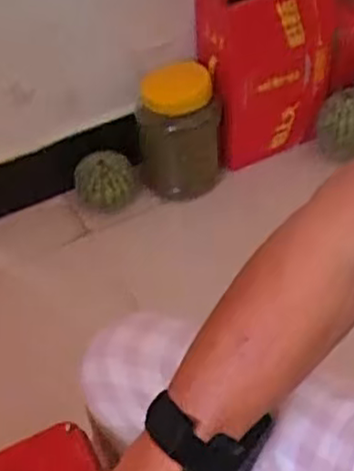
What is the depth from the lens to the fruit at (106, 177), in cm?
142.4
